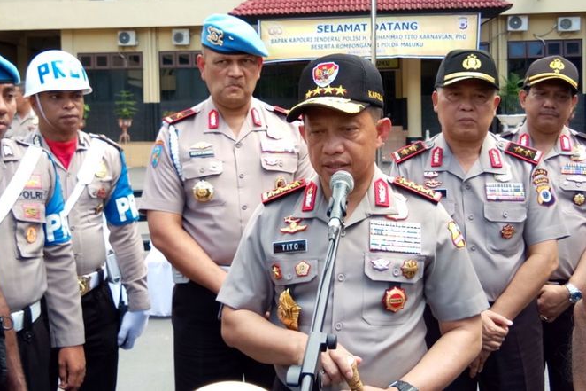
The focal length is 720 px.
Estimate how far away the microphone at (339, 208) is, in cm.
176.5
